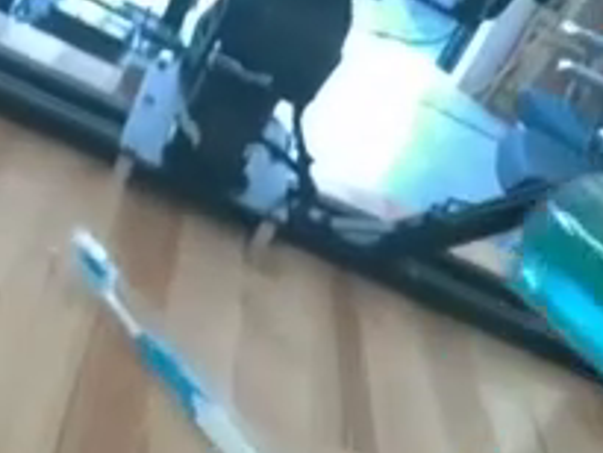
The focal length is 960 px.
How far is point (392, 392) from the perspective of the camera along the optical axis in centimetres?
57.5

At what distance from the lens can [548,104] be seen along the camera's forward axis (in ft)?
10.066

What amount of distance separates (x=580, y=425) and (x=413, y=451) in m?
0.190

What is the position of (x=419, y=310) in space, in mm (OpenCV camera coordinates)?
(85, 62, 696)

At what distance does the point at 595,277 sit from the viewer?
203mm

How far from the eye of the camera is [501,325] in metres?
0.717

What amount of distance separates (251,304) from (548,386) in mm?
247

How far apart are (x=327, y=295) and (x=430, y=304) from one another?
98mm

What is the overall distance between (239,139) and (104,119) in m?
0.099

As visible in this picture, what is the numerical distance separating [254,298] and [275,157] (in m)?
0.142

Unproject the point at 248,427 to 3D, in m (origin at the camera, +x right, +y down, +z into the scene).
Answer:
(-0.027, 0.102, 0.475)

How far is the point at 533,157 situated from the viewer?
2.744 m

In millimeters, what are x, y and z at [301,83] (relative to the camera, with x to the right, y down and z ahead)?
(0, -92, 643)

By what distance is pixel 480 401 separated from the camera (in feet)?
2.045

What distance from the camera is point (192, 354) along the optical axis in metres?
0.507

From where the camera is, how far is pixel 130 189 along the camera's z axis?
63.9 centimetres

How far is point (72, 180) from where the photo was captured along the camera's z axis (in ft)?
1.999

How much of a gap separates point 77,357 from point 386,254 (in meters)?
0.294
